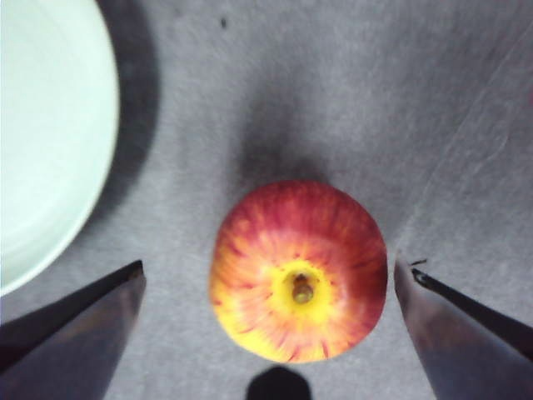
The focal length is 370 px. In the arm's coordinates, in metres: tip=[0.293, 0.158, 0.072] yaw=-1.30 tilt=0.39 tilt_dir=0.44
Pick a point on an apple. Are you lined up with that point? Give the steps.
Apple: pixel (301, 271)
Going straight down, the gripper lands at: (272, 271)
Offset right in the image ≈ 0.010 m
Offset up in the image ≈ 0.001 m
Image right, in the arm's axes = (cos(yaw), sin(yaw)) = (cos(-1.30), sin(-1.30)) = (0.267, -0.964)
Image up, in the arm's axes = (-sin(yaw), cos(yaw)) = (0.964, 0.267)
Move = offset right × image right + offset up × image up = 0.010 × (0.267, -0.964) + 0.001 × (0.964, 0.267) = (0.004, -0.009) m
Goal = tip + move = (0.293, 0.158) + (0.004, -0.009) = (0.297, 0.149) m
Length of the move = √(0.004² + (-0.009)²) = 0.010 m
Lined up (within 0.02 m)? 0.010 < 0.02, so yes
